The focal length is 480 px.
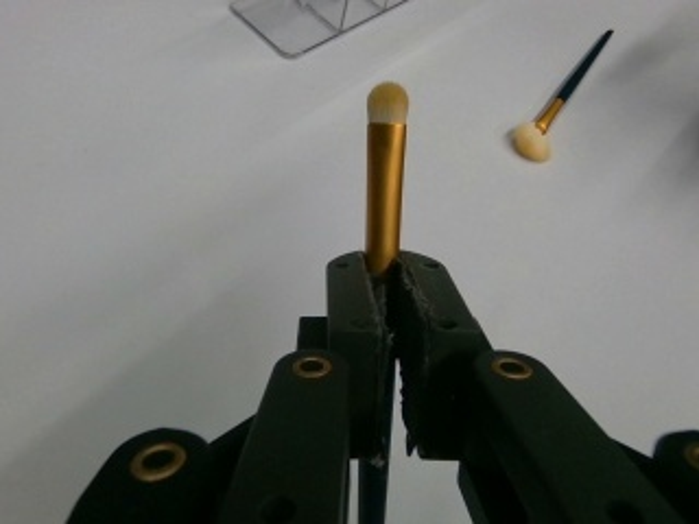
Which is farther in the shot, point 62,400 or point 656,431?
point 656,431

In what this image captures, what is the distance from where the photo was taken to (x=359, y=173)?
10.05 inches

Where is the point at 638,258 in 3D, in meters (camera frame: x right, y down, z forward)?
(0.162, -0.002, 0.268)

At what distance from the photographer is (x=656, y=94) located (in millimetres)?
336

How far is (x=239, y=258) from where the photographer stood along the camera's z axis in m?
0.220

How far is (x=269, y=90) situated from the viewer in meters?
0.269

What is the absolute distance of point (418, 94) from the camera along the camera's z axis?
0.290 metres

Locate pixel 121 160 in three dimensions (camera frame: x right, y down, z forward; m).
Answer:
(-0.113, -0.050, 0.231)

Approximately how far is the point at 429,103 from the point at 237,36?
4.82 inches

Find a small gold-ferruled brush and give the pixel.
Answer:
[385, 186]

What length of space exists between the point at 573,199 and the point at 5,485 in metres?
0.299

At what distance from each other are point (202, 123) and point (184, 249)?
0.248 ft

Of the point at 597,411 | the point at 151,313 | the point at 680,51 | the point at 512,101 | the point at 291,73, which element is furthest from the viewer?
the point at 680,51

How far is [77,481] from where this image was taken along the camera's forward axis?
0.556 ft

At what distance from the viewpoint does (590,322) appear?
0.243 metres

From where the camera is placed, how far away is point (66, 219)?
0.696ft

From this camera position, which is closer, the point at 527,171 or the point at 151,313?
the point at 151,313

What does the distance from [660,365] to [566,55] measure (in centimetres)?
22.0
